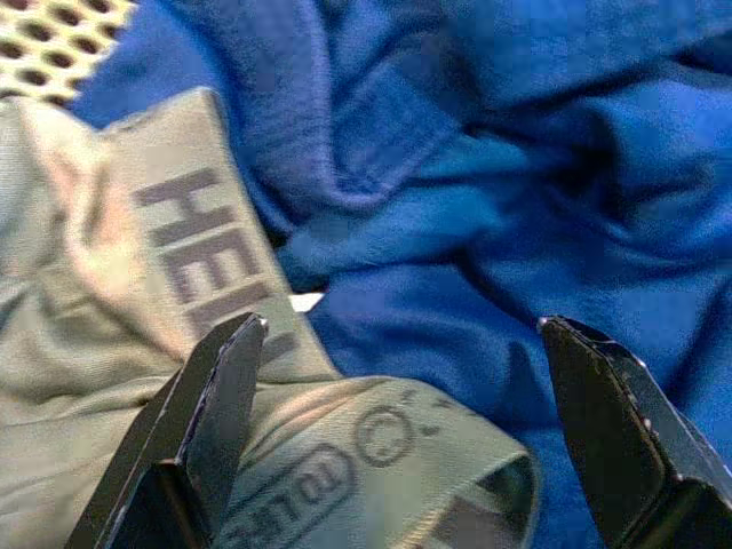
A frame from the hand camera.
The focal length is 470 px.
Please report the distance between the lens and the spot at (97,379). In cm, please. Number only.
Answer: 11.6
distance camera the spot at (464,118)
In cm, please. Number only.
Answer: 11.2
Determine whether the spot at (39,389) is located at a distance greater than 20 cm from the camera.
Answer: no
